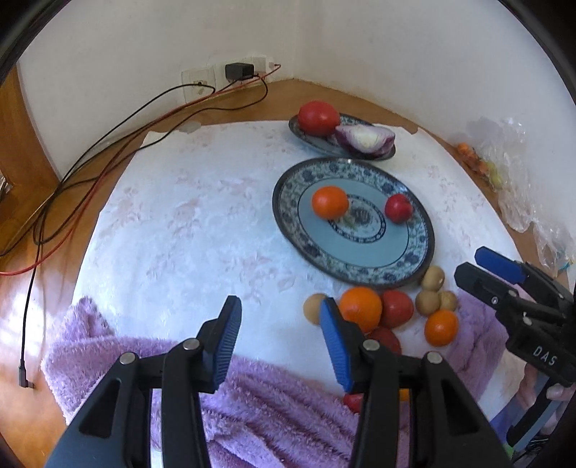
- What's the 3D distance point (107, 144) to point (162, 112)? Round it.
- 14 centimetres
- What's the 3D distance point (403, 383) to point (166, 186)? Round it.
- 29 centimetres
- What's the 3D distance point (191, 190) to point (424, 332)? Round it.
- 28 centimetres
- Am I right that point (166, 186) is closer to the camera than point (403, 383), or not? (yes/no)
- no
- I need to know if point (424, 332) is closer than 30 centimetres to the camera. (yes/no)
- yes
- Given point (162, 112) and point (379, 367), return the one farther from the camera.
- point (162, 112)
